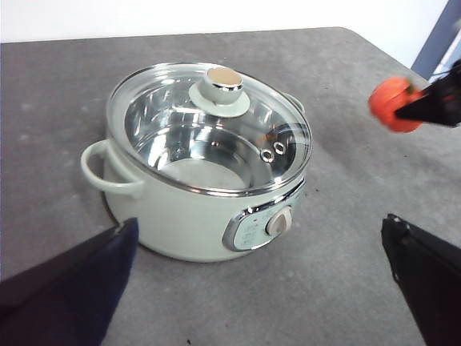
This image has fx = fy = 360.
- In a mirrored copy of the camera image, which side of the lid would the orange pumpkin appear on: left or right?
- Left
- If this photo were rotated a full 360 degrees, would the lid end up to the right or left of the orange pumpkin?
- Left
